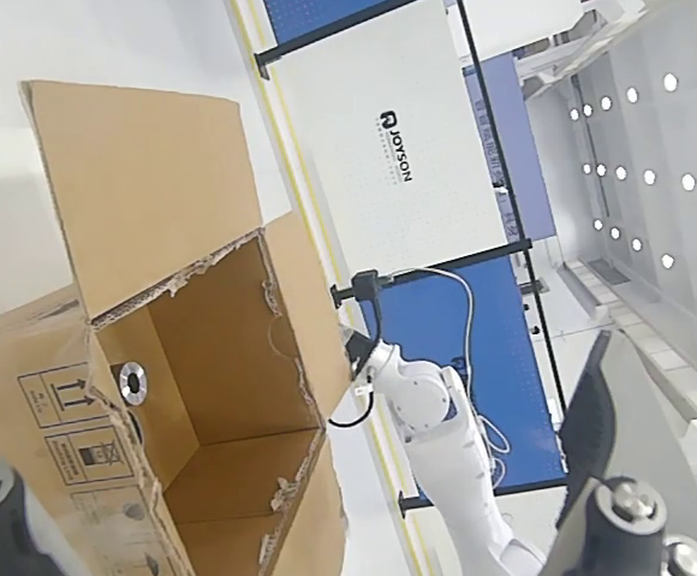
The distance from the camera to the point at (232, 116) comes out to 20 in.
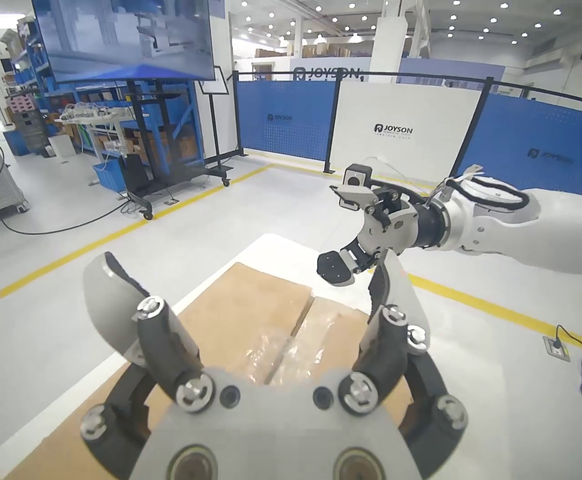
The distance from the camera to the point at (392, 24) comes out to 118 in.
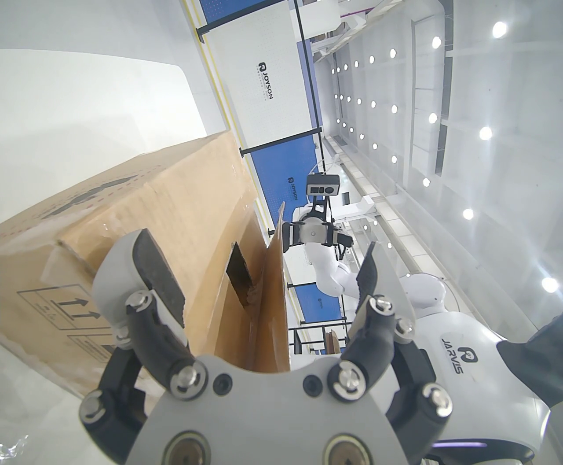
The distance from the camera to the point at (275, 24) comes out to 85 in.
